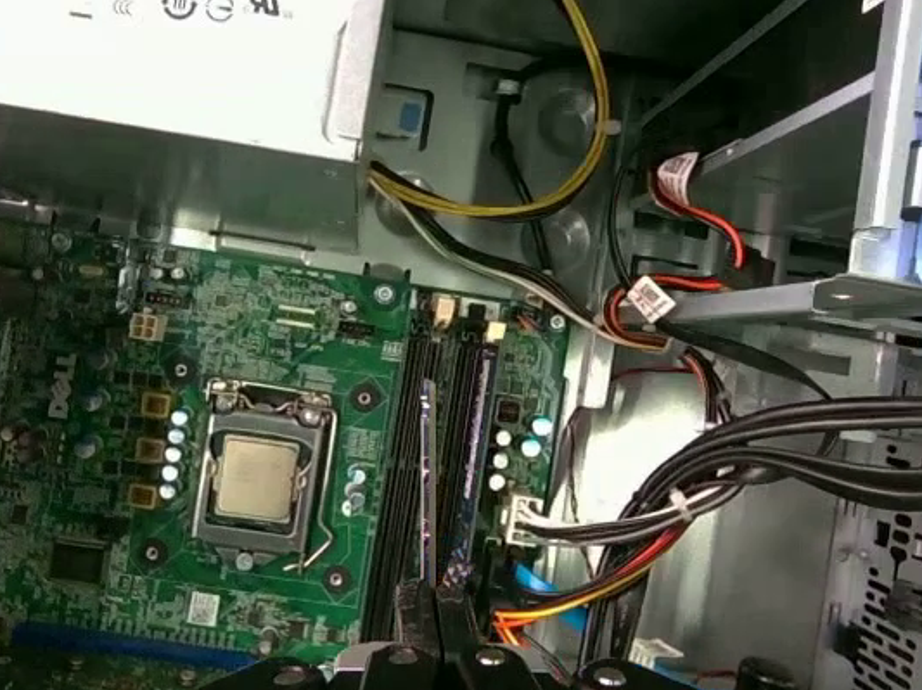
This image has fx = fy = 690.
### When you look at this picture and think about how far things are from the camera, which would you say is nearer, the CPU socket at [256, 478] or the grey power supply at [101, 21]? Answer in JSON.
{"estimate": "grey power supply"}

### open gripper how much for the CPU socket at [256, 478], in cm? Answer in JSON.
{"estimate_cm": 5.0}

